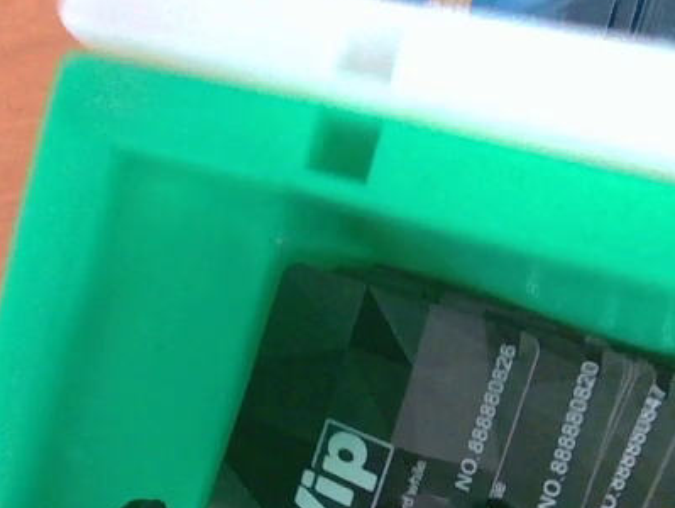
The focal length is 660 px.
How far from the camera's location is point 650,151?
6.6 cm

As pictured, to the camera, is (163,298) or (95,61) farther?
(163,298)

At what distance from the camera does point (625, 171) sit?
0.226ft

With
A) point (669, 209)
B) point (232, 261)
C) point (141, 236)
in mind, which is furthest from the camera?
point (232, 261)

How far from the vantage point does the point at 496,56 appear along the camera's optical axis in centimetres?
6.9

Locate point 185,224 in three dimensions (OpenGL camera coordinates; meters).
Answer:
(-0.024, 0.005, -0.102)

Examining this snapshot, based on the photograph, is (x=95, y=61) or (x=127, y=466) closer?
(x=95, y=61)

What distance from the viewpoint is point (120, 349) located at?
9.5 cm

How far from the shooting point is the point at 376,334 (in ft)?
0.429

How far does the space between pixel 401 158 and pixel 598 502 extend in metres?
0.084

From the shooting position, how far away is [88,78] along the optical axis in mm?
79

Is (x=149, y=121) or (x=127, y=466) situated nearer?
(x=149, y=121)

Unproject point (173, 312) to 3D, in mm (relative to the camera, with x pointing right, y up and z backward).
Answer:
(-26, -9, -105)

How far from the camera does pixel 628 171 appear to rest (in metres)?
0.069

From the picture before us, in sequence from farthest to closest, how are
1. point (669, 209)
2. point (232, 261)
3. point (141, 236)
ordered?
1. point (232, 261)
2. point (141, 236)
3. point (669, 209)

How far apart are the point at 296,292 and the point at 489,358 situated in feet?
0.133

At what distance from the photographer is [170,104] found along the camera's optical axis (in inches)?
3.04

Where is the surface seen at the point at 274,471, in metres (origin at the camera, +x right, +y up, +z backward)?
(-0.013, -0.045, -0.133)

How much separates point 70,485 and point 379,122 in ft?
0.219

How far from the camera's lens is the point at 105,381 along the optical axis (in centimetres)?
9.3

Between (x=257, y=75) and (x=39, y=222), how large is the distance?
1.27 inches

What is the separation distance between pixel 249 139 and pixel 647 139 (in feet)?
0.134
